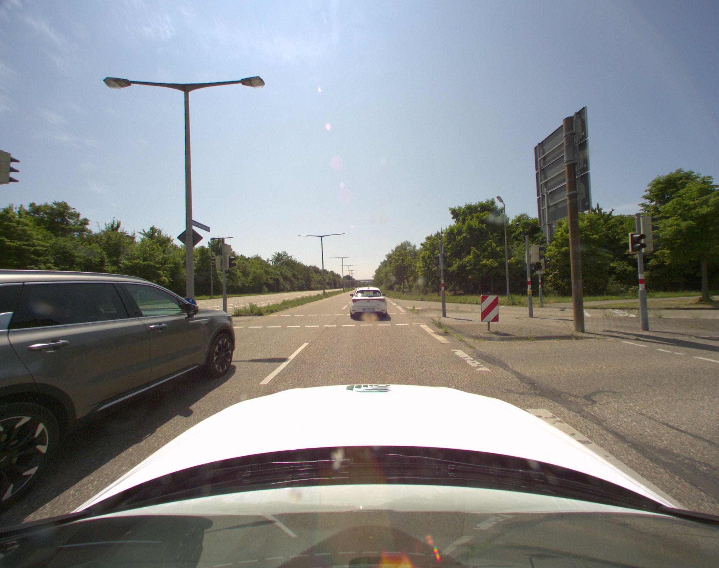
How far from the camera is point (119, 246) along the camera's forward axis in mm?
33717

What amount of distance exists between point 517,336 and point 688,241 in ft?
55.2

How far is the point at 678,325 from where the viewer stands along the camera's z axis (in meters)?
8.69

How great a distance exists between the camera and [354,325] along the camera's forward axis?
1064cm

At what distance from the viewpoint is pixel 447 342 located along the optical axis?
22.9ft

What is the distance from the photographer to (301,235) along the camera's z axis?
3934cm

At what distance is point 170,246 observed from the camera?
40.9m

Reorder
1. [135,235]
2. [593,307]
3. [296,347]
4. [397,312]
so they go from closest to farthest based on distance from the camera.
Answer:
[296,347]
[397,312]
[593,307]
[135,235]

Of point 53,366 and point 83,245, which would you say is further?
point 83,245

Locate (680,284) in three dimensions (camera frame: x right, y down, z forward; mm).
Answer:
(28763, 174, 24455)

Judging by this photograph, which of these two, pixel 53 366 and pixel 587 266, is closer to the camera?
pixel 53 366

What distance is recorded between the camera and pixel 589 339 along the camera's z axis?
6.87 m

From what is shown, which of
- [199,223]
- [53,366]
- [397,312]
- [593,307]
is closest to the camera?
[53,366]

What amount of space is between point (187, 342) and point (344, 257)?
6652 centimetres

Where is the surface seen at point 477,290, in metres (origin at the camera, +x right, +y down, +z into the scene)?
(13.65, 1.01, 32.39)

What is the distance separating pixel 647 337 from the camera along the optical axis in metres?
7.20

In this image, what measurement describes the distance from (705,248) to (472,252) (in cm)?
1539

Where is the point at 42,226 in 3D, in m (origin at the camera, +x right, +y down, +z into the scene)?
(-36.96, -6.30, 30.92)

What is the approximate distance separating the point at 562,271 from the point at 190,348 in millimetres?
30286

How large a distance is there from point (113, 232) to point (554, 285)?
52.6 metres

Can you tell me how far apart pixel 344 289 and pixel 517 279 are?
45168mm

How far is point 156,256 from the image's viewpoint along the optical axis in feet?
115

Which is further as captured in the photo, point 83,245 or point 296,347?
point 83,245
